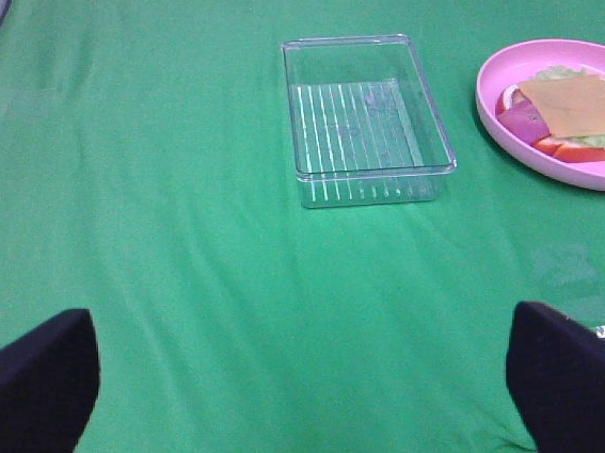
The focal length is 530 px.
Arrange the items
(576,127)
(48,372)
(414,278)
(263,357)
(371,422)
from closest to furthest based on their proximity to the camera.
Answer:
1. (48,372)
2. (371,422)
3. (263,357)
4. (414,278)
5. (576,127)

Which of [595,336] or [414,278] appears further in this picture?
[414,278]

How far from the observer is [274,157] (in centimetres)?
50.1

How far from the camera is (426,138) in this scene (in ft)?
1.609

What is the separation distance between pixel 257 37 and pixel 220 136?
0.173 metres

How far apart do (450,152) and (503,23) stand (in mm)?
305

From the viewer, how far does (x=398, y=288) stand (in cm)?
41.8

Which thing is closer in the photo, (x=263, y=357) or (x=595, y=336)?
(x=595, y=336)

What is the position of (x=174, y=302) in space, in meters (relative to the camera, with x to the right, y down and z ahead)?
(-0.098, 0.058, 0.406)

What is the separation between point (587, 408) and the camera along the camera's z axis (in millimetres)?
94

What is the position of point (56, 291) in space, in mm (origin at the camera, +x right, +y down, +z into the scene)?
(-190, 50, 412)

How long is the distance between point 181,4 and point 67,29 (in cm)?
14.0

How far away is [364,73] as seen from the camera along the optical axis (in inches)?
22.37

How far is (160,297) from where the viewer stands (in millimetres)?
409

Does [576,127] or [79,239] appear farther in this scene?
[576,127]

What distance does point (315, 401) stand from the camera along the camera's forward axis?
364mm

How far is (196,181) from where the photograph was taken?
0.481 meters

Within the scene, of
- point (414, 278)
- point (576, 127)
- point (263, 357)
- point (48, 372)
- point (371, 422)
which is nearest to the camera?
point (48, 372)

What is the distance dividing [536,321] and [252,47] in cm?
56.0

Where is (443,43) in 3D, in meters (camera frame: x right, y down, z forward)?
(0.167, -0.217, 0.618)

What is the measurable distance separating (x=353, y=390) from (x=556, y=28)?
1.722 ft

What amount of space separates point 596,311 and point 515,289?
60mm

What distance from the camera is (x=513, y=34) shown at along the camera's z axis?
631 millimetres
